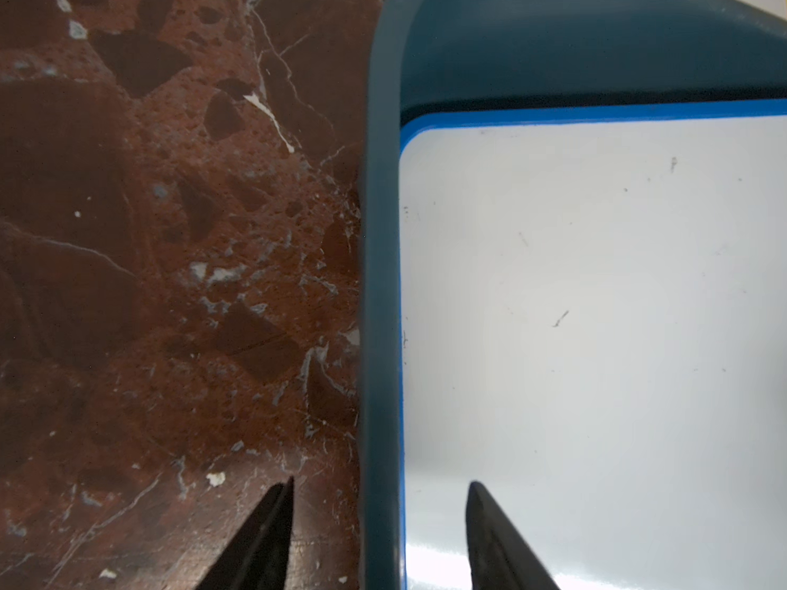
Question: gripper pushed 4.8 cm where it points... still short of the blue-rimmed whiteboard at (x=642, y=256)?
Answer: Yes.

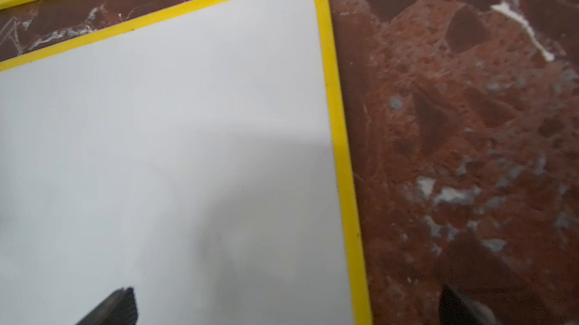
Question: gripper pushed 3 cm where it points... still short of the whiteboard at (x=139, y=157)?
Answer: Yes.

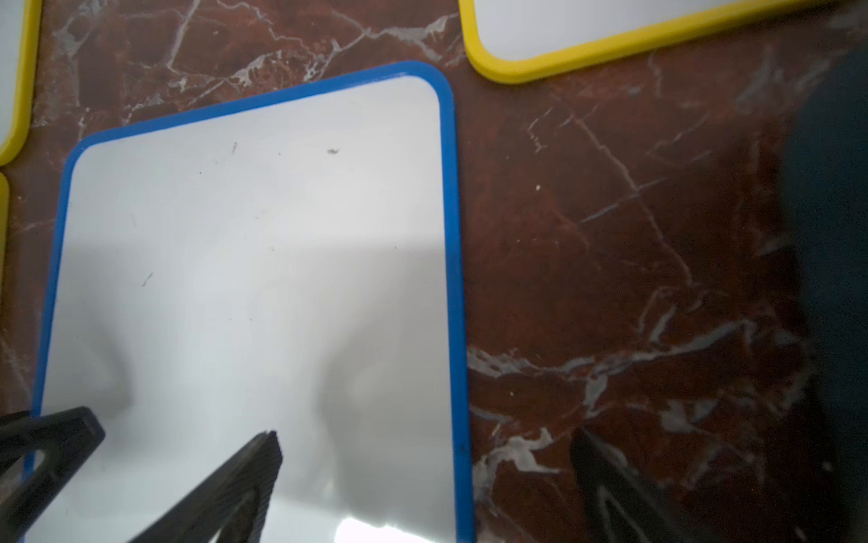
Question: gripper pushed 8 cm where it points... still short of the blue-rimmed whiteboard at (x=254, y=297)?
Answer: No.

